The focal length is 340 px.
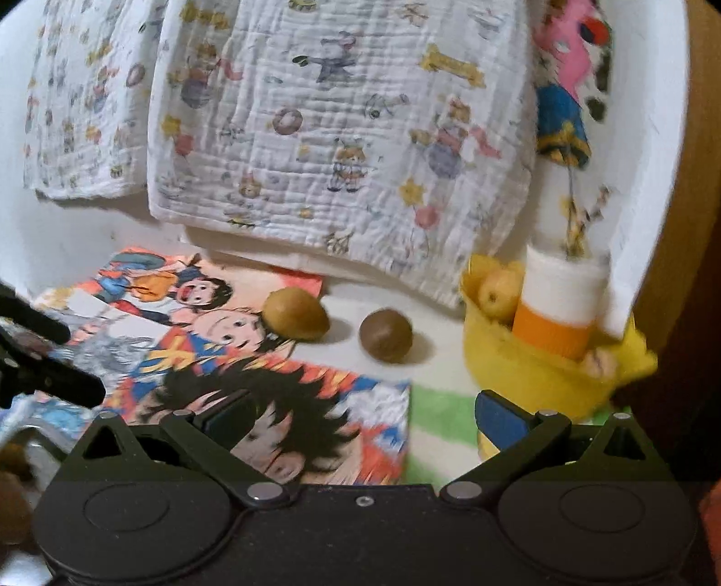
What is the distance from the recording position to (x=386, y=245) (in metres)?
0.386

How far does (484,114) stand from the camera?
0.293m

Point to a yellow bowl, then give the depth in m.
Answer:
(530,371), 0.239 m

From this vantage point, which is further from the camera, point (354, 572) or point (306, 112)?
point (306, 112)

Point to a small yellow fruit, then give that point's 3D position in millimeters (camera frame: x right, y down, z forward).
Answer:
(498, 293), at (136, 0, 318)

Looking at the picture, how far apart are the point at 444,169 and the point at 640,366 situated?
0.272 metres

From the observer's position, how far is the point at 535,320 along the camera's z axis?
0.267 m

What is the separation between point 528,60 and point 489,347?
29.0 centimetres

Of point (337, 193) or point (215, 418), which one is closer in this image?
point (215, 418)

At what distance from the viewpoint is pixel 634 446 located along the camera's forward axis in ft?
0.191

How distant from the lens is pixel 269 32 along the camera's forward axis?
0.990 feet

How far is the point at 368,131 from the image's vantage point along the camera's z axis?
339 mm

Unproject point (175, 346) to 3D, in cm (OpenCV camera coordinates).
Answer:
(-19.4, 5.4, 31.6)

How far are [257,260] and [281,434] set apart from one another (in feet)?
0.849

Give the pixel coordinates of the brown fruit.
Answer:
(385, 335)

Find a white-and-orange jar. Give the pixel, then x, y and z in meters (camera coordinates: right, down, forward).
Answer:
[559, 302], at (0.165, 0.006, 0.247)

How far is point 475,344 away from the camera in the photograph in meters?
0.305

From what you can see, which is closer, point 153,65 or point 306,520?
point 306,520

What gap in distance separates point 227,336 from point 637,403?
0.472m

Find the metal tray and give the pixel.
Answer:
(30, 434)

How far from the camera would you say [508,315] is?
1.035 feet

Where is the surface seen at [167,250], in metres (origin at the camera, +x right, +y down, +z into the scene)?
(-0.313, -0.072, 0.485)

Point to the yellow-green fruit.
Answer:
(296,315)
